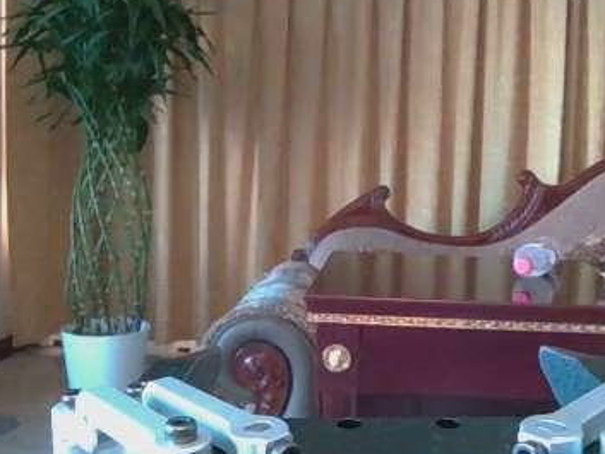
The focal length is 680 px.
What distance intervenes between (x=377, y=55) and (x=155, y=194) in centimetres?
123.3

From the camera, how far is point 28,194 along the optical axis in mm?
3318

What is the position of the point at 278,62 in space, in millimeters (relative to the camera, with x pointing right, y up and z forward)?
(-108, 772, 3146)

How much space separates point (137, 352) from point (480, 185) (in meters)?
1.662

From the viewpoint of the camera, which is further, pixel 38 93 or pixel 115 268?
pixel 38 93

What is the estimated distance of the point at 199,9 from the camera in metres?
3.136

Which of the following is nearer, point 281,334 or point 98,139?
point 281,334

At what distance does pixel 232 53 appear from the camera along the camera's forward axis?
3166mm

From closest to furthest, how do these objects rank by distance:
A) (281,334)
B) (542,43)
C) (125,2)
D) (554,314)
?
(554,314) < (281,334) < (125,2) < (542,43)

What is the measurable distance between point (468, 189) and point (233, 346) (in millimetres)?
1716

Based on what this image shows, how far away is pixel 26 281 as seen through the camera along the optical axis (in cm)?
337.2

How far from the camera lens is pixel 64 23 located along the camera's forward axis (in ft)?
7.806

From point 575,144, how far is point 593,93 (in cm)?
25.0

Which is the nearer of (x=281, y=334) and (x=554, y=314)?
(x=554, y=314)

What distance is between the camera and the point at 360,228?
8.524 ft

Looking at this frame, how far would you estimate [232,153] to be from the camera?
3.219 m

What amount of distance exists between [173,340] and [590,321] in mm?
2595

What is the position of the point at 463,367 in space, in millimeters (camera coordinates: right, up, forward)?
(250, -216, 1036)

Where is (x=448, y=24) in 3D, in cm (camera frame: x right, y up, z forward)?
(67.3, 93.5, 304.1)

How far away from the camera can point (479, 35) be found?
3.040 meters

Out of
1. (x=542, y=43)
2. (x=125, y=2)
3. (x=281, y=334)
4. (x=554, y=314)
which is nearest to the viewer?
(x=554, y=314)

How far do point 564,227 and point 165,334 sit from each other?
1926mm

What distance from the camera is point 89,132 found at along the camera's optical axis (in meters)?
2.525
